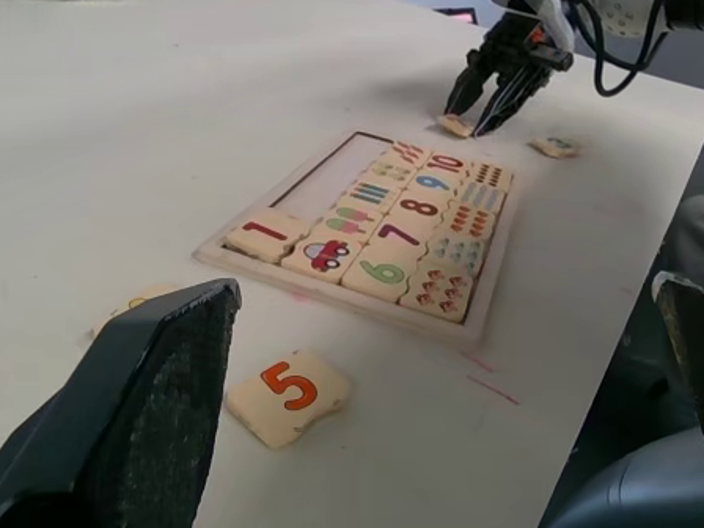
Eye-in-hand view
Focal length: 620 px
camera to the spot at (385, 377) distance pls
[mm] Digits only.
230
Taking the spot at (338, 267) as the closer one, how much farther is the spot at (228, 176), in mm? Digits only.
71
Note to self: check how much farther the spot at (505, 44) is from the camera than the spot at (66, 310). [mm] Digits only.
235
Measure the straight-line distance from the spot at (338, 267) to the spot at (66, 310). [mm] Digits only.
109
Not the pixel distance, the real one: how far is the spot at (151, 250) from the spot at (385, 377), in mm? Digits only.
120
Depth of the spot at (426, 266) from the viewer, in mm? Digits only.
291
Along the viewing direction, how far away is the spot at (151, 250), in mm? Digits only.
278
